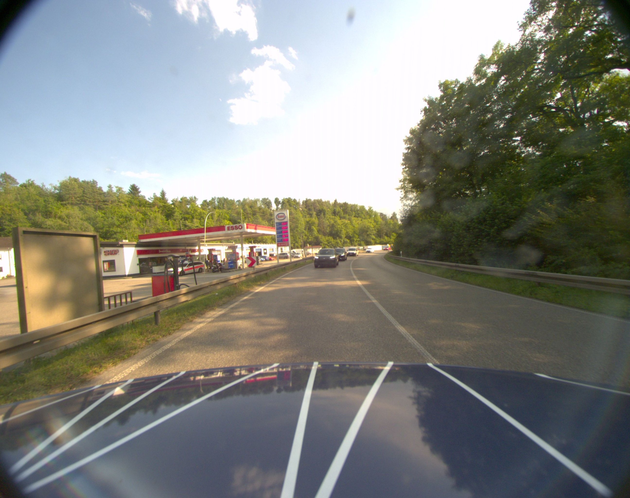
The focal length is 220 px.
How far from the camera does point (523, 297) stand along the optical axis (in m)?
6.83

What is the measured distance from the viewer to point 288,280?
12.0m

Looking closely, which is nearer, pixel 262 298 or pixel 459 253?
pixel 262 298

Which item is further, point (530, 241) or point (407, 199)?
point (407, 199)

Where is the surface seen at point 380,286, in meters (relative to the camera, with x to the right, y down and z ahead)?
(2.80, 1.51, 9.57)

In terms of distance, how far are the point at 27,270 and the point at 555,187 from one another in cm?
2058

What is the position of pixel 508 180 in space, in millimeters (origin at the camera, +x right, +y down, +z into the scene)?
(10162, -3739, 11688)

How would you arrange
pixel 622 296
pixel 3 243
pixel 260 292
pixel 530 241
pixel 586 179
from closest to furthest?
pixel 3 243 → pixel 622 296 → pixel 260 292 → pixel 530 241 → pixel 586 179

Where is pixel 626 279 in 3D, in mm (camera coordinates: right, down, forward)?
(8497, 773, 6064)

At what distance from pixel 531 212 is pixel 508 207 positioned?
1.70 metres

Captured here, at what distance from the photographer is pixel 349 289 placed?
8.90m

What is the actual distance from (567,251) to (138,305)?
18.4m

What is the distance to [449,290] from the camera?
28.0 ft

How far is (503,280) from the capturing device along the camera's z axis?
7842mm

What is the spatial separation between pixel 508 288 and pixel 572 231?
3699 mm

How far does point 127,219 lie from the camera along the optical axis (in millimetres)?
76215

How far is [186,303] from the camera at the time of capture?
18.2 feet

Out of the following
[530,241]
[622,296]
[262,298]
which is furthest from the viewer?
[530,241]

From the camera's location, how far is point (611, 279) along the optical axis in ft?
21.8

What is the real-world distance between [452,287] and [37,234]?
109m

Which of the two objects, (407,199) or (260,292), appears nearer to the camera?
(260,292)

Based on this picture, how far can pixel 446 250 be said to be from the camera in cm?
1533

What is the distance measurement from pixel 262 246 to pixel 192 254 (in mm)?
25769
